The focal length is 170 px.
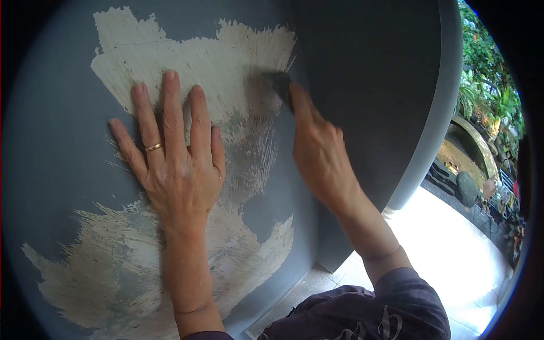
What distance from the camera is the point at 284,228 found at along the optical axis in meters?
0.470

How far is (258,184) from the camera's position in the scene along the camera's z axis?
0.975 feet

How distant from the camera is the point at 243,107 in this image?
20.3cm

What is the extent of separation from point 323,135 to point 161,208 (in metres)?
0.190

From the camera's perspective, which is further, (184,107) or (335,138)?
(335,138)

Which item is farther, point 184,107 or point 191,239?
point 191,239

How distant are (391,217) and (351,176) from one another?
166.7 centimetres

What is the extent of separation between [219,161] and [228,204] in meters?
0.101

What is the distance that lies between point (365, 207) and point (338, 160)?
77 mm

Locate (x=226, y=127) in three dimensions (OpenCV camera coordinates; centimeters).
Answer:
(-4.6, -6.2, 20.1)

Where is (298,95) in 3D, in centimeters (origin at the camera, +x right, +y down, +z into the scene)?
(4.2, -10.4, 19.7)

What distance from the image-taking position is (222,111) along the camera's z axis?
187mm

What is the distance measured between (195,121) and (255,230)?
28.2 cm

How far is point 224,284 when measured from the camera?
1.259 ft

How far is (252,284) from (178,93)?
0.606m

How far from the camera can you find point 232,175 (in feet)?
0.802

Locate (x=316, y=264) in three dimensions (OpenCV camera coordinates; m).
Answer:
(0.488, 0.817, 1.450)

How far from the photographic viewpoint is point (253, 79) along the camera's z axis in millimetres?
191

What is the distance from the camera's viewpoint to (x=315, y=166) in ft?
0.601

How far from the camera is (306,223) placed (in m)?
0.591
